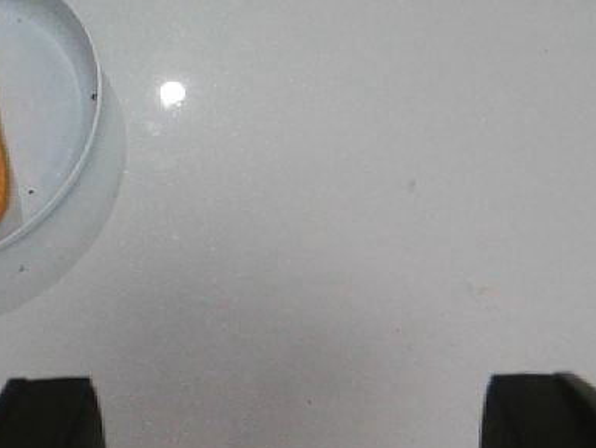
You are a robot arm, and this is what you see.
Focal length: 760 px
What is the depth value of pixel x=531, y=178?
Approx. 38.2 cm
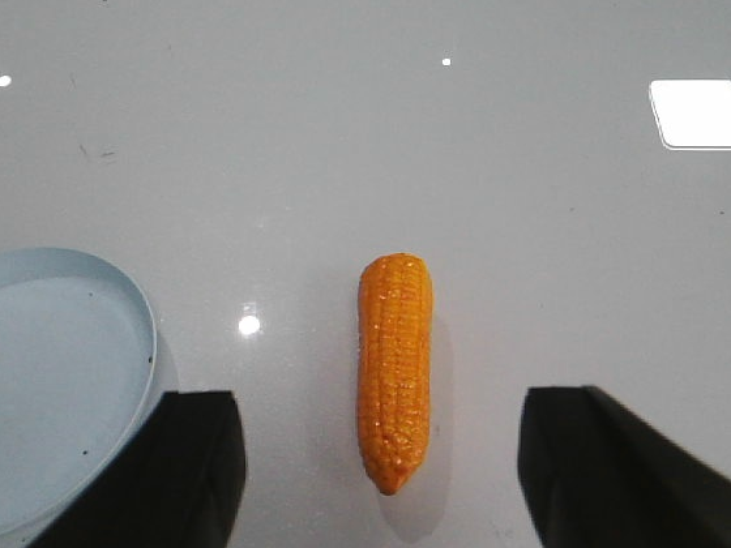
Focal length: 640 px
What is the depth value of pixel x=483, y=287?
Approx. 41.4 cm
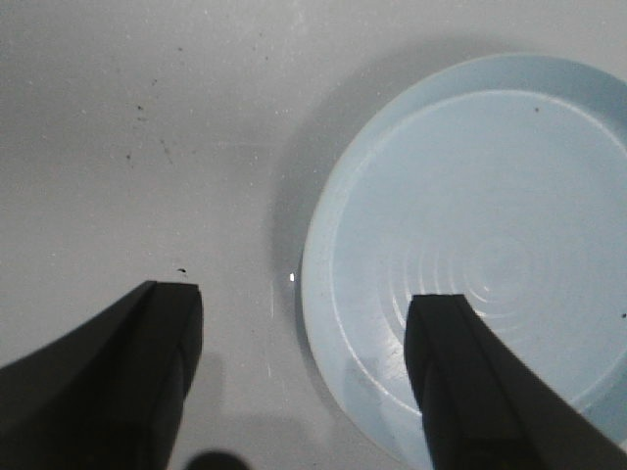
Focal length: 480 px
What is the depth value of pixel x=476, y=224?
Approx. 22.2 cm
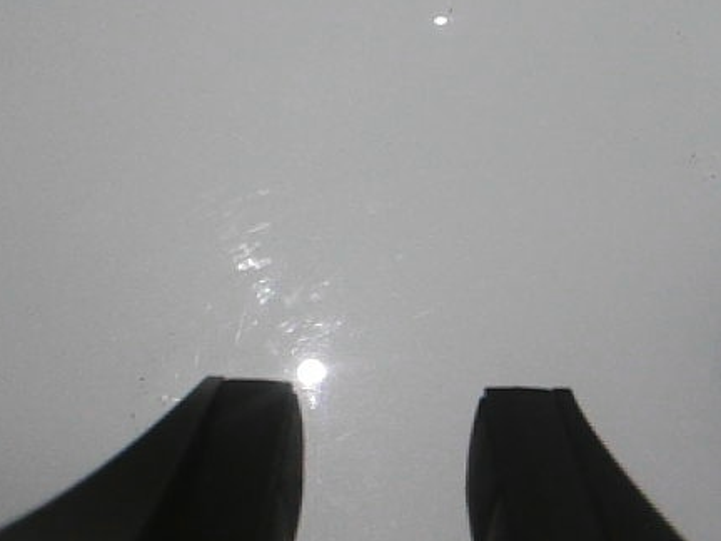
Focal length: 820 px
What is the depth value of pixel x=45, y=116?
Approx. 56.2 cm
